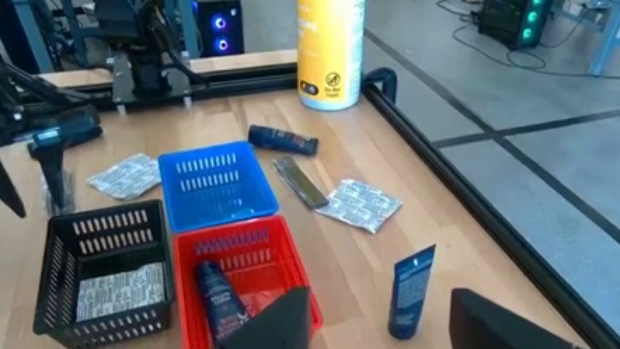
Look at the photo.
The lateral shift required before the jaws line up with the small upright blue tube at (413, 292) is 5.2 centimeters to the right.
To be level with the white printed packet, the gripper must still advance 31.3 centimeters.
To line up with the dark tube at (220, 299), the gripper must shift left.
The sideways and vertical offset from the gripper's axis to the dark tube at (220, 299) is 12.6 centimeters to the left and 15.9 centimeters down.
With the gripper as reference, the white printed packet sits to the left.
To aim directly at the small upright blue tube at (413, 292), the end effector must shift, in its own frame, down.
